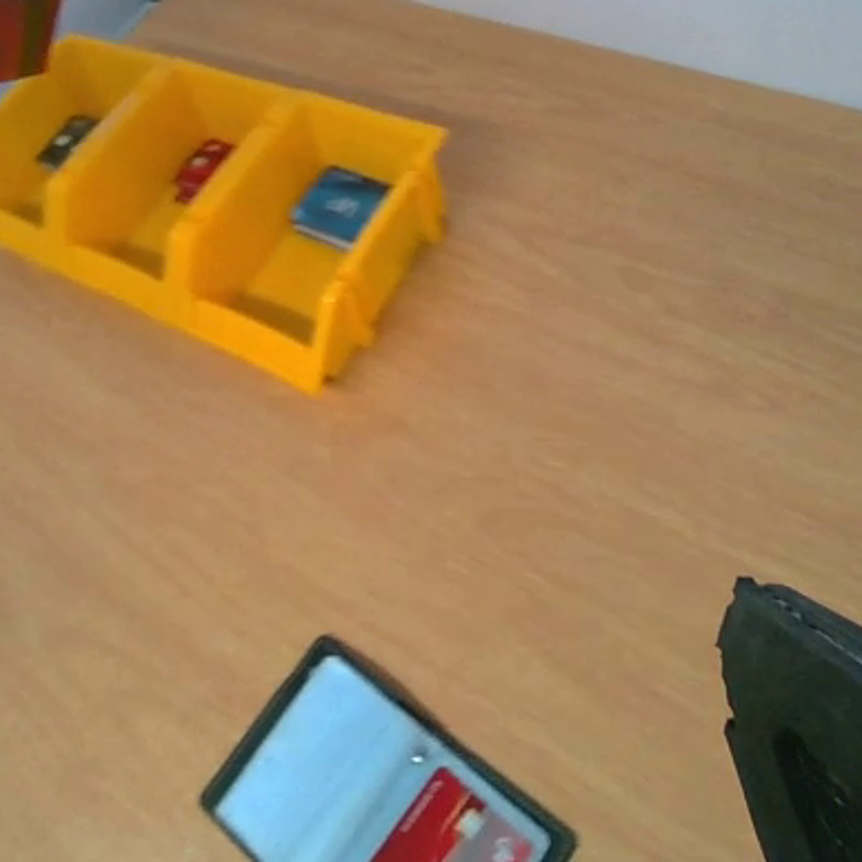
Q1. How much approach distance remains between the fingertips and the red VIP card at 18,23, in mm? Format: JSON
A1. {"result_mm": 353}

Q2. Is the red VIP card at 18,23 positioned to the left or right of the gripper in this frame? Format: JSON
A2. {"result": "left"}

